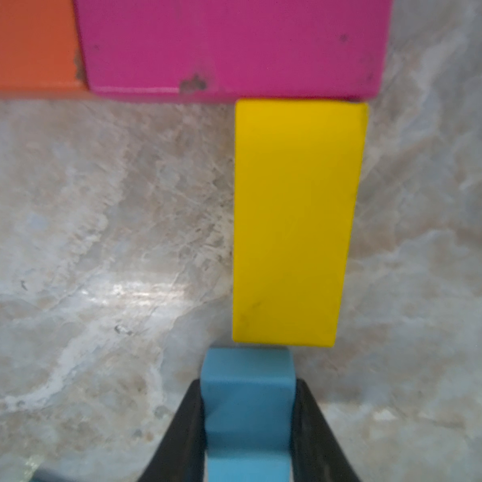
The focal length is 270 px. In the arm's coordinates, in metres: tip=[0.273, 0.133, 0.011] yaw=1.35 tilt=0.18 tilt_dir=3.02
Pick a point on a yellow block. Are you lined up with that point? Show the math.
Yellow block: at (297, 139)
Going straight down, the gripper lands at: (257, 395)
Offset right in the image ≈ 0.009 m
Offset up in the image ≈ 0.079 m
Image right, in the arm's axes = (cos(yaw), sin(yaw)) = (cos(1.35), sin(1.35)) = (0.219, 0.976)
Image up, in the arm's axes = (-sin(yaw), cos(yaw)) = (-0.976, 0.219)
Move = offset right · image right + offset up · image up = 0.009 · (0.219, 0.976) + 0.079 · (-0.976, 0.219) = (-0.075, 0.026) m
Goal = tip + move = (0.273, 0.133) + (-0.075, 0.026) = (0.198, 0.159) m
Distance to move = √((-0.075)² + 0.026²) = 0.079 m
Lined up (within 0.02 m)? 0.079 ≥ 0.02, so no
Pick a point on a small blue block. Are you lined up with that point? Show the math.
Small blue block: at (246, 377)
Going straight down, the gripper lands at: (257, 395)
Offset right in the image ≈ -0.003 m
Offset up in the image ≈ 0.016 m
Image right, in the arm's axes = (cos(yaw), sin(yaw)) = (cos(1.35), sin(1.35)) = (0.219, 0.976)
Image up, in the arm's axes = (-sin(yaw), cos(yaw)) = (-0.976, 0.219)
Move = offset right · image right + offset up · image up = -0.003 · (0.219, 0.976) + 0.016 · (-0.976, 0.219) = (-0.016, 0.001) m
Goal = tip + move = (0.273, 0.133) + (-0.016, 0.001) = (0.257, 0.134) m
Distance to move = √((-0.016)² + 0.001²) = 0.016 m
Lined up (within 0.02 m)? 0.016 < 0.02, so yes
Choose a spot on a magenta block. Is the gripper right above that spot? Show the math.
Magenta block: at (180, 51)
Going straight down, the gripper lands at: (257, 395)
Offset right in the image ≈ -0.016 m
Offset up in the image ≈ 0.095 m
Image right, in the arm's axes = (cos(yaw), sin(yaw)) = (cos(1.35), sin(1.35)) = (0.219, 0.976)
Image up, in the arm's axes = (-sin(yaw), cos(yaw)) = (-0.976, 0.219)
Move = offset right · image right + offset up · image up = -0.016 · (0.219, 0.976) + 0.095 · (-0.976, 0.219) = (-0.096, 0.005) m
Goal = tip + move = (0.273, 0.133) + (-0.096, 0.005) = (0.177, 0.138) m
Distance to move = √((-0.096)² + 0.005²) = 0.096 m
Lined up (within 0.02 m)? 0.096 ≥ 0.02, so no
